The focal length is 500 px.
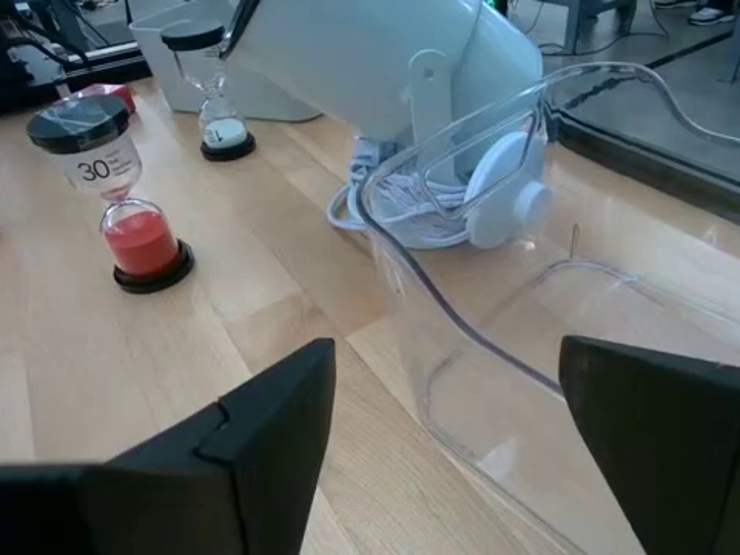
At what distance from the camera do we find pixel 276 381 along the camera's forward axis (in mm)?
84

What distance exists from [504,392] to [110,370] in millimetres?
195

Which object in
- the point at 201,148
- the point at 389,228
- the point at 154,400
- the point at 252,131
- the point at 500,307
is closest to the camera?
the point at 154,400

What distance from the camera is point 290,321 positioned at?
0.28 metres

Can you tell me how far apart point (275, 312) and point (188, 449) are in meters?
0.22

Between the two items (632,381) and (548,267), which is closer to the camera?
(632,381)

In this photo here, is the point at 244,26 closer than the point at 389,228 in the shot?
Yes

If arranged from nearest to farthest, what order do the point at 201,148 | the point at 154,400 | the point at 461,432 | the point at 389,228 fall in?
the point at 461,432 → the point at 154,400 → the point at 389,228 → the point at 201,148

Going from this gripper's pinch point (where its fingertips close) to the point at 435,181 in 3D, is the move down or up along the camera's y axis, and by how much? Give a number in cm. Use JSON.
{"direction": "up", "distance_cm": 7.0}

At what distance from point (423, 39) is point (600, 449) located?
199 millimetres

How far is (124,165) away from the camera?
0.27 metres

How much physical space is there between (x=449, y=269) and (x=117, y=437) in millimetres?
187

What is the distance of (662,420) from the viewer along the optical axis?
69 mm

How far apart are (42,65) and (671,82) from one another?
298.6cm

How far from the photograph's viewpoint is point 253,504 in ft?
0.22

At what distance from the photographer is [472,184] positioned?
0.872 ft

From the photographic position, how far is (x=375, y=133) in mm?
278

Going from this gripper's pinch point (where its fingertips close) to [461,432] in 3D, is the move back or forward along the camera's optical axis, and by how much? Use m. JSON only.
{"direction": "forward", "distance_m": 0.103}

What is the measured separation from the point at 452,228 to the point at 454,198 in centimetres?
1.8

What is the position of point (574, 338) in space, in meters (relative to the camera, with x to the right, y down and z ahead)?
(0.041, 0.012, 0.098)

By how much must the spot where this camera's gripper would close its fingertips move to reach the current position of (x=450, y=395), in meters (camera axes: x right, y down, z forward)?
(0.018, 0.035, 0.118)

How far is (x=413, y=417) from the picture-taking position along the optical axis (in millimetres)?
220

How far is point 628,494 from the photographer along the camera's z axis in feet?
0.26

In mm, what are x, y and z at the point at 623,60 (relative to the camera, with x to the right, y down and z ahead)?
(1528, -1305, 2907)

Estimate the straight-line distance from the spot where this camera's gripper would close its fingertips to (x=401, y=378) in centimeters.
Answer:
13.3

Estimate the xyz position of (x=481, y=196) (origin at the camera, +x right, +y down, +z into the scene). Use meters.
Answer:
(0.060, -0.043, 0.265)

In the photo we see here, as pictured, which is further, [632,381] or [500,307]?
[500,307]
